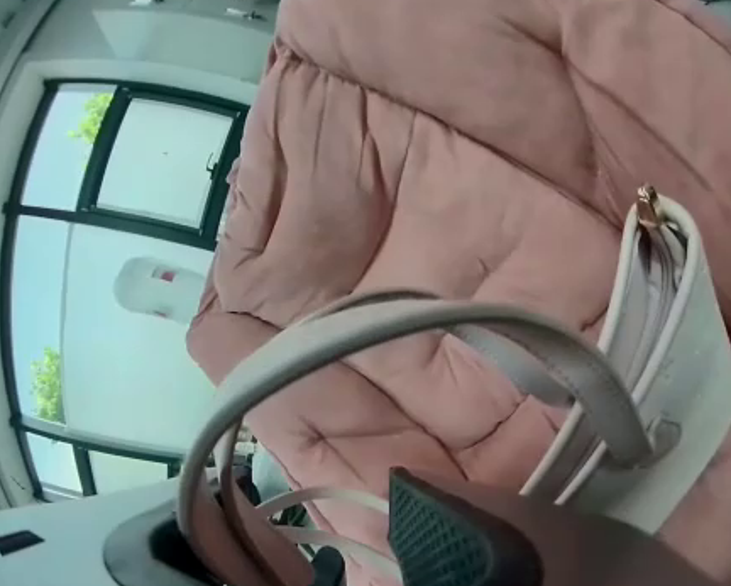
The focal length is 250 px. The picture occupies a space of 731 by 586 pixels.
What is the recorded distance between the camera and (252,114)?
291mm

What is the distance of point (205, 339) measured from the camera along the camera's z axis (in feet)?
1.254

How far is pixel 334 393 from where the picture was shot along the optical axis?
343mm

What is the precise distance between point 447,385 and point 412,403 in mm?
58

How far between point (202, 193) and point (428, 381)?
1697 mm

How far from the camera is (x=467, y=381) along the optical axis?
1.080ft

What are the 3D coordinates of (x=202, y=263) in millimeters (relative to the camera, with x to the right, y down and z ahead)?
(-1033, -228, 1460)

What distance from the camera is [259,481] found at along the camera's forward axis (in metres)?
1.422

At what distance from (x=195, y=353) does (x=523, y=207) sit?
523 millimetres

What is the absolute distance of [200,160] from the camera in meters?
1.367

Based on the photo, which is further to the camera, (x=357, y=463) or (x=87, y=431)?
(x=87, y=431)

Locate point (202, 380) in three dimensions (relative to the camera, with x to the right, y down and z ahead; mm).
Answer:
(-1168, 601, 1529)

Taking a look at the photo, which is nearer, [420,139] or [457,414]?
[420,139]

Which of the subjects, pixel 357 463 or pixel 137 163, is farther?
pixel 137 163

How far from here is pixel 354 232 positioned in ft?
1.077

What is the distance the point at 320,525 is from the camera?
257mm

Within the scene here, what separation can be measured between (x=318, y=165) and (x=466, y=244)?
0.632 ft

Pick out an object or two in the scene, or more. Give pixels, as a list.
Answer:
- strap [410, 324]
